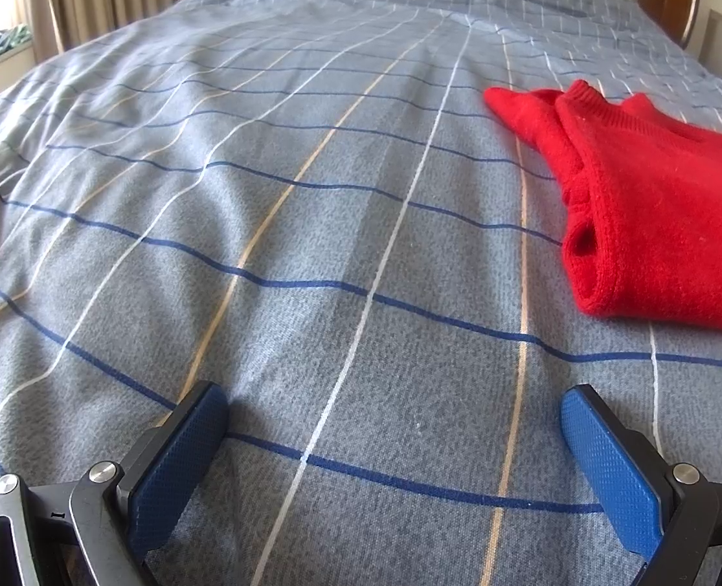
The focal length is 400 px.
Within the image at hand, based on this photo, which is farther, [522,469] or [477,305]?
[477,305]

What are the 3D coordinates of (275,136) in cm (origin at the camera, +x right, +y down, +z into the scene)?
(-4.5, -7.9, 18.9)

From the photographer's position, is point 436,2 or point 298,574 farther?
point 436,2

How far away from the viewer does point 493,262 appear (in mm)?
130

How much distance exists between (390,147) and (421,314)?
4.11 inches

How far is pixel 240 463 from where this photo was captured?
8.3 cm

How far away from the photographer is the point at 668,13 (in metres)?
0.980

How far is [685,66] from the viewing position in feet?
2.047

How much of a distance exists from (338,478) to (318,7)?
765mm

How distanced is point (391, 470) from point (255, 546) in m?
0.035

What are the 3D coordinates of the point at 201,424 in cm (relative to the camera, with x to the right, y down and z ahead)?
(-3.7, 3.0, 8.3)

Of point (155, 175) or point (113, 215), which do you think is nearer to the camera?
point (113, 215)

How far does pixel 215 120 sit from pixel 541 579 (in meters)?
0.248

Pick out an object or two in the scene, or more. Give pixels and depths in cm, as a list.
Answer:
- red sweater [714,227]: 11.5 cm

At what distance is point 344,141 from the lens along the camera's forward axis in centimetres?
18.5

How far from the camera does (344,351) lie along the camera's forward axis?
0.103 metres

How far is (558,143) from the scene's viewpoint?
0.530 feet

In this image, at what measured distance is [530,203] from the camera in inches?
6.17
